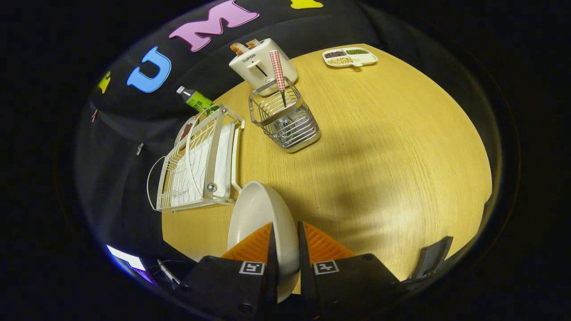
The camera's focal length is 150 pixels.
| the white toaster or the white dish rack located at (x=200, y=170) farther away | the white dish rack |
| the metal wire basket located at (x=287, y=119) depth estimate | 8 in |
